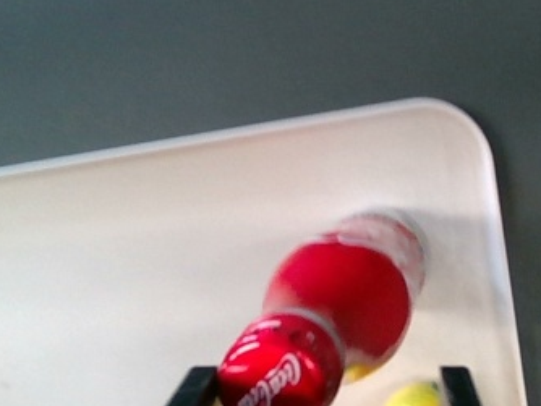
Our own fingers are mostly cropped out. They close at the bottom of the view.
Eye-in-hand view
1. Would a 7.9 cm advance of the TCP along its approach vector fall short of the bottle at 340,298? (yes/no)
no
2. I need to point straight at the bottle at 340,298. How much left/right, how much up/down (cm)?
right: 0.4 cm, up: 1.2 cm
